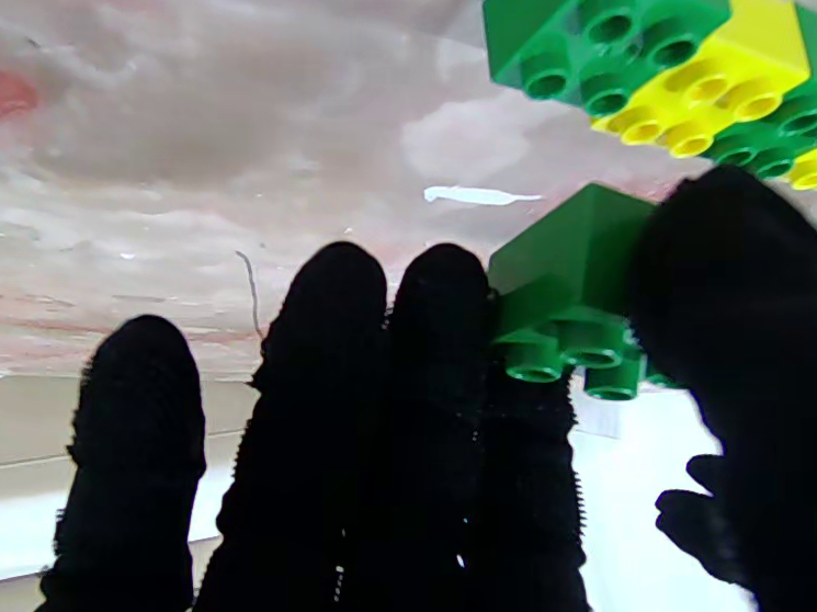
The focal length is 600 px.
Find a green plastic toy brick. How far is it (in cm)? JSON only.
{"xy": [585, 35], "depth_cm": 10.5}
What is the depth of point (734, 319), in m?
0.070
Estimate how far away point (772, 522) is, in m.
0.063
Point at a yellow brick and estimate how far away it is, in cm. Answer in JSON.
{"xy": [726, 87], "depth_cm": 12.2}
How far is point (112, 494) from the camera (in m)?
0.101
